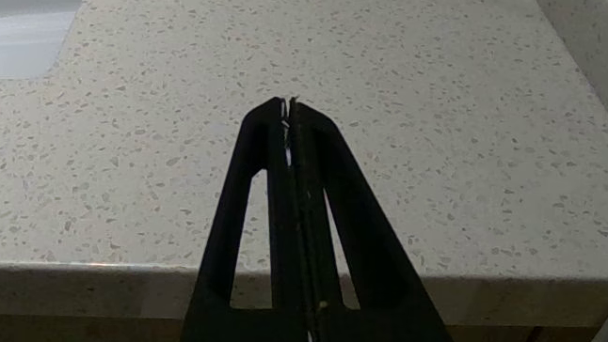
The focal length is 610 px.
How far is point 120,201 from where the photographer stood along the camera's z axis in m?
0.264

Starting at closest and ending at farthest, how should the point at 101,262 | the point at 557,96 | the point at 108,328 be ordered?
the point at 101,262
the point at 108,328
the point at 557,96

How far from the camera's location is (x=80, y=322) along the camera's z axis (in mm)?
279

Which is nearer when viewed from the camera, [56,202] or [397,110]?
[56,202]

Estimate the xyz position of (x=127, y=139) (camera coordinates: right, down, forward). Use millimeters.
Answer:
(-87, -16, 292)

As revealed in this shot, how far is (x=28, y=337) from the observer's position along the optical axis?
11.37 inches

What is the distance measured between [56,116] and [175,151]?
70 mm

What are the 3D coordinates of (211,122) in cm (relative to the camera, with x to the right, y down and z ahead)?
(-4.7, -2.5, 30.4)

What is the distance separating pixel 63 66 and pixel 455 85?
21.9cm

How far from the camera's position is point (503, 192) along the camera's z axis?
28.7 centimetres

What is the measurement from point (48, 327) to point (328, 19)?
0.780 feet

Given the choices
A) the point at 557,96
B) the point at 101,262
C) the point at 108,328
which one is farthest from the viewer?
the point at 557,96

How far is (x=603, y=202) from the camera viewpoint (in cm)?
28.8

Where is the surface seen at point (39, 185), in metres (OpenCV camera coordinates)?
(-0.122, 0.007, 0.268)

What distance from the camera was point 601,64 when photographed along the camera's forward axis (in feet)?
1.095

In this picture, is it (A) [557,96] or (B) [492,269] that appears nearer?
(B) [492,269]

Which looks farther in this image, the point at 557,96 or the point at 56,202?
the point at 557,96

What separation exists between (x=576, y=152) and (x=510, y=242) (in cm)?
7.2

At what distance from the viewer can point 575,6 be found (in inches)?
14.12

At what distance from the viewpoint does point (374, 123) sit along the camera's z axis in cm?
31.2

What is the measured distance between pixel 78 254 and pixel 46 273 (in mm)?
15

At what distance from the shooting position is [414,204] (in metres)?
0.278

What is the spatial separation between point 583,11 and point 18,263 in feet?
1.050
